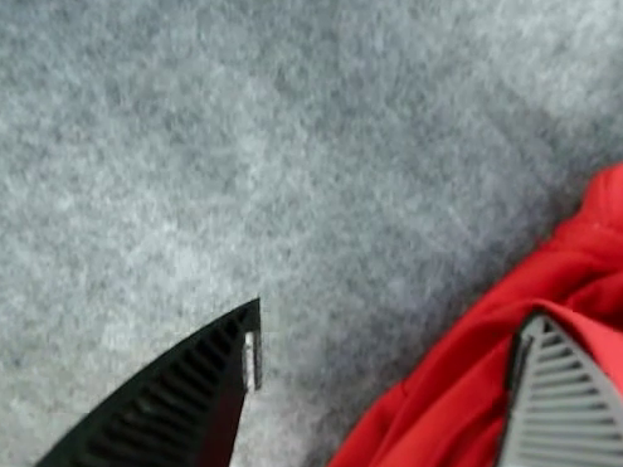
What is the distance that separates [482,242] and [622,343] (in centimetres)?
4.2

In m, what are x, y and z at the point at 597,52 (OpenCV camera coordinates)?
(0.065, -0.041, 0.134)

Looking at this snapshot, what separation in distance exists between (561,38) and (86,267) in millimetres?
124

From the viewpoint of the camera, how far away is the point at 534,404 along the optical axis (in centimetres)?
9.2

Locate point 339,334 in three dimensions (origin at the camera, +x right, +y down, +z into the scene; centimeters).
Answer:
(0.7, 2.6, 14.9)

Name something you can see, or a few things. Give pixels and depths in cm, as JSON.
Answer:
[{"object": "red shirt", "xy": [594, 256], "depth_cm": 13.0}]

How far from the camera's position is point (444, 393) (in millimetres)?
131

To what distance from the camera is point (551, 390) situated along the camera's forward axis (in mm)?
94

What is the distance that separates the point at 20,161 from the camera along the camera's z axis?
134mm

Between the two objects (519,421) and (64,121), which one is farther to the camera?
(64,121)

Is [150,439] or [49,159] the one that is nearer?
[150,439]

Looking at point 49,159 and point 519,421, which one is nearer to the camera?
point 519,421

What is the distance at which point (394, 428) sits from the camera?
135 mm

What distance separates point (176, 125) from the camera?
13.2 centimetres

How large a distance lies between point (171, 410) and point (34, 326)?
0.068m

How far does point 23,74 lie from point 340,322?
0.097 m

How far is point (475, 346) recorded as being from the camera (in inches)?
5.15

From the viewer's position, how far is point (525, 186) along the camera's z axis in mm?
141
